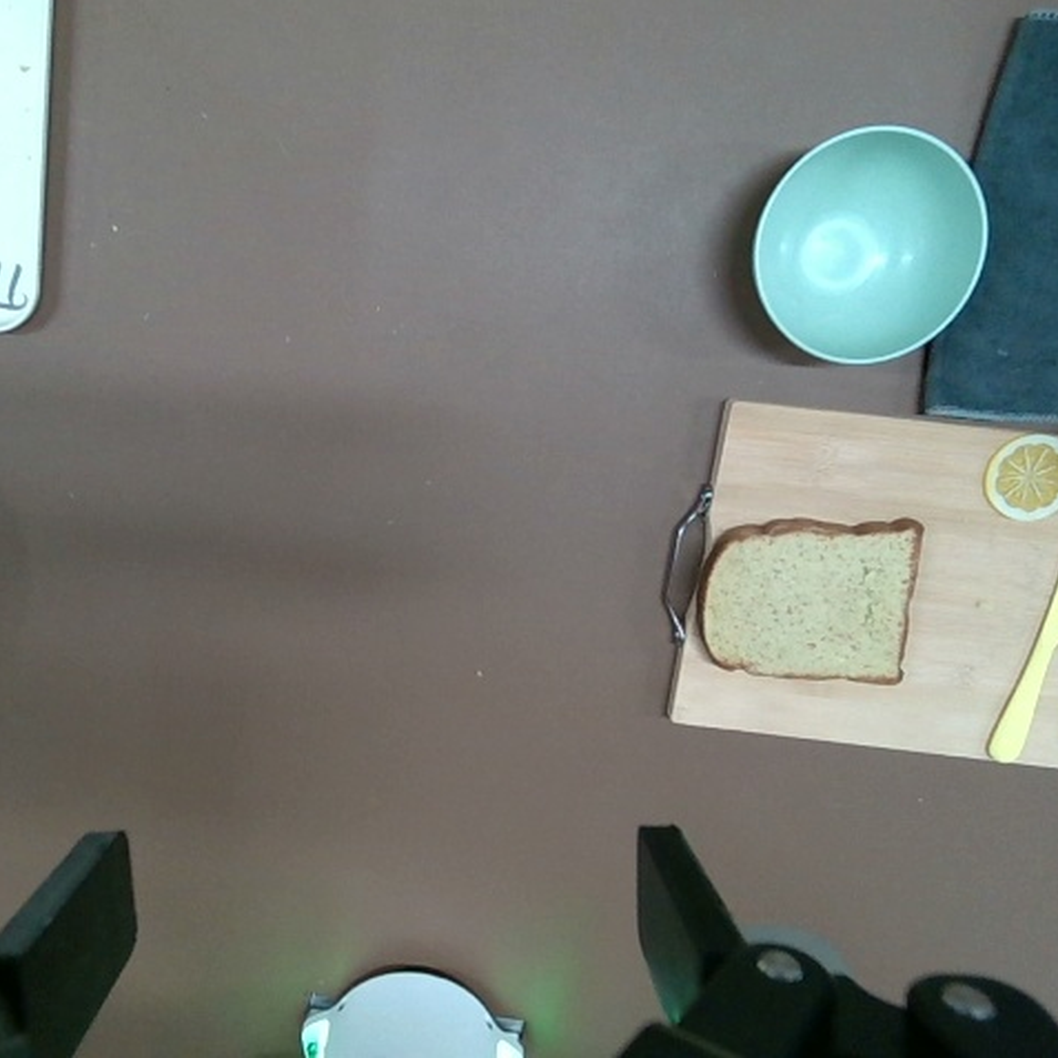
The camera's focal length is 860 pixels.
In which direction, left or right, would the cutting board seen at 786,460 need to slide to be horizontally centred in this wrist-camera image?
=> left
Hey, quick question: would the bread slice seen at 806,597 be too wide for the gripper if the fingers open to 80 millimeters? (Y/N)
=> Y
Which way in the image, up or down, should the robot move the green bowl seen at 870,238 to put it at the cutting board seen at 786,460?
=> down
